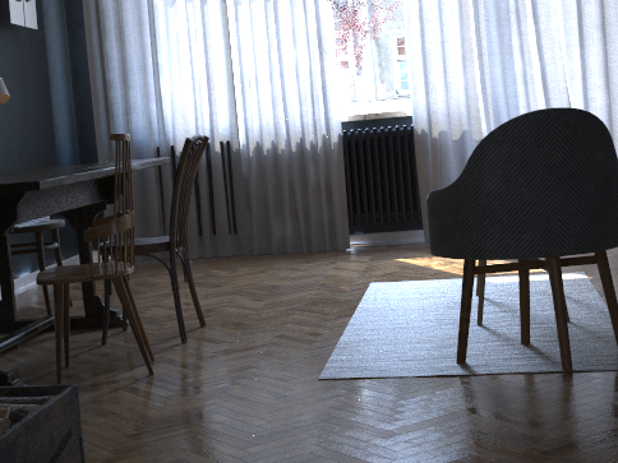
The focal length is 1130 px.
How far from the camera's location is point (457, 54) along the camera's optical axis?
22.7 feet

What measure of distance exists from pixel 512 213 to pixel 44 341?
2.17m

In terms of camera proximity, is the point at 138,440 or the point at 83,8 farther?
the point at 83,8

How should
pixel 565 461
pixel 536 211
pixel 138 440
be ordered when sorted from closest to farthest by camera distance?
pixel 565 461 → pixel 138 440 → pixel 536 211

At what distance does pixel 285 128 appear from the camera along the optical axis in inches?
280

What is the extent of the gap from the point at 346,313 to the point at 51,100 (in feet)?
10.0

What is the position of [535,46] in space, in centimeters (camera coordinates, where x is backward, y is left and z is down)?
(-683, -133, -110)

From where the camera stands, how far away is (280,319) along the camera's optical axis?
4.85m

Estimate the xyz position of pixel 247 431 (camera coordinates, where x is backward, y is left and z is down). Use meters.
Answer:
(-3.14, 0.17, 0.55)

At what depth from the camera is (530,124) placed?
348cm

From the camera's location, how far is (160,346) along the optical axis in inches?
175

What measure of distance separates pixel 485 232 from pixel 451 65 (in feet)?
11.3

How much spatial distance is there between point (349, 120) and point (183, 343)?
9.91 feet

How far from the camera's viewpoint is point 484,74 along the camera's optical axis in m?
6.85

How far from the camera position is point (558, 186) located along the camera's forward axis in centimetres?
353

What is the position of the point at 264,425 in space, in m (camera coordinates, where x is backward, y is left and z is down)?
(-3.19, 0.13, 0.54)

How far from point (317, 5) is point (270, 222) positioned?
137 cm

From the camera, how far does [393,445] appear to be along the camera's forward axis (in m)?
2.93

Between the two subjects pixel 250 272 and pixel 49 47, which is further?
pixel 49 47

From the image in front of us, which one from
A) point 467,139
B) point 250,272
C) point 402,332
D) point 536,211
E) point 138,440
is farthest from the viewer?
point 467,139

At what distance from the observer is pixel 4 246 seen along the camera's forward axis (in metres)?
5.00

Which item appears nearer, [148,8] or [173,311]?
[173,311]

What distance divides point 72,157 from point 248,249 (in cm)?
133
